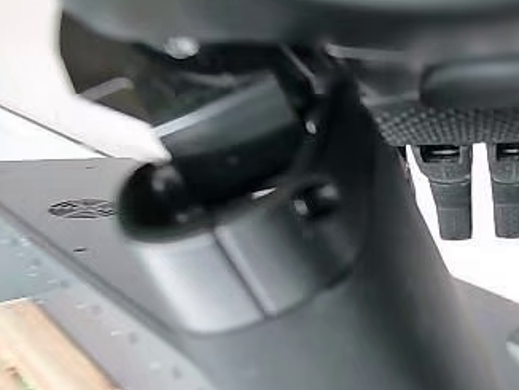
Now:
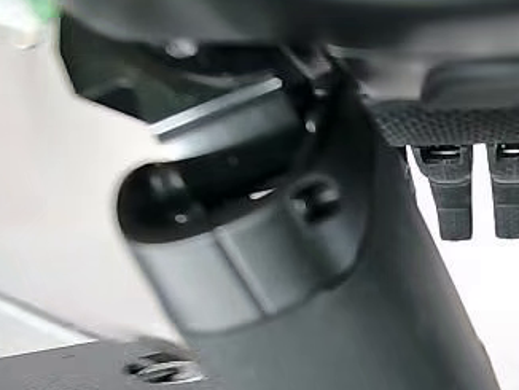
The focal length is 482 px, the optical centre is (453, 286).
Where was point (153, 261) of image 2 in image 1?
on the gripper
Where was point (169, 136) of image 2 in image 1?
on the gripper
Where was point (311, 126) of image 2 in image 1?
on the gripper
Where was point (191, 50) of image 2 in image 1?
on the gripper
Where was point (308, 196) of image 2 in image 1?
on the gripper
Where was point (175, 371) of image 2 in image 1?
hidden
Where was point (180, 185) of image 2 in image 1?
on the gripper
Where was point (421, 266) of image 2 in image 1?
on the gripper
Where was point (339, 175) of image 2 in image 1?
on the gripper
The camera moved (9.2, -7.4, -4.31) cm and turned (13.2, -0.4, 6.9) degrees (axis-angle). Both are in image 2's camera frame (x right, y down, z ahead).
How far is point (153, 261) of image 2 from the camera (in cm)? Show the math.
In image 1: it moves with the camera, so can't triangulate
Depth ≈ 5.1 cm
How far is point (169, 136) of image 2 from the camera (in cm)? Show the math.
In image 1: it moves with the camera, so can't triangulate
Depth ≈ 5.4 cm
